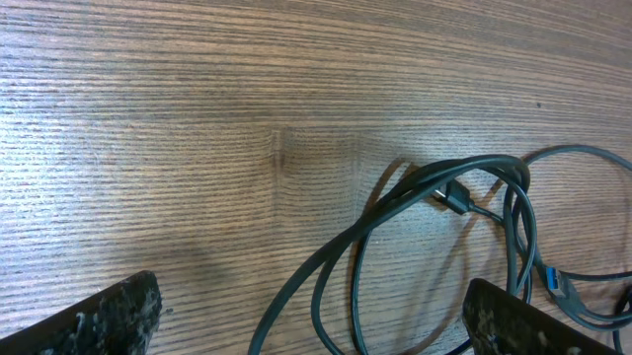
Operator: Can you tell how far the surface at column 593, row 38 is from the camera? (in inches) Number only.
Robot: 8.1
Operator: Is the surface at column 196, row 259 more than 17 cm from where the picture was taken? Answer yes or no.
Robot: no
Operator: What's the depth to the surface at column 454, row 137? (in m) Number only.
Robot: 0.168
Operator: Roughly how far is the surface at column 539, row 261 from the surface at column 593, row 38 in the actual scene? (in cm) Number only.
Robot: 14.9
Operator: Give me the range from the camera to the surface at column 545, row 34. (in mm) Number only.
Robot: 190
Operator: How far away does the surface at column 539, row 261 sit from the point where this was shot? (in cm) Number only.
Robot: 19.3
